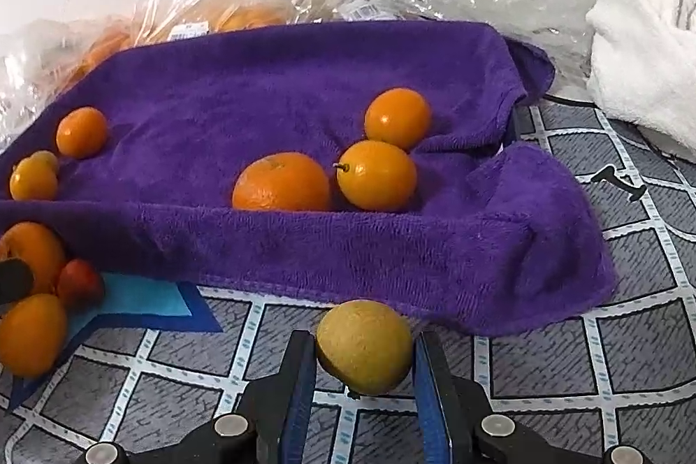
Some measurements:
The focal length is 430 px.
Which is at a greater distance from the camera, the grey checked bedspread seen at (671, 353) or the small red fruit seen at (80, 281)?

small red fruit

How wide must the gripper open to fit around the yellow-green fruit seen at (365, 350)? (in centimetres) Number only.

2.6

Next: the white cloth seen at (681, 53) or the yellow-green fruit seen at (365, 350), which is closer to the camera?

yellow-green fruit

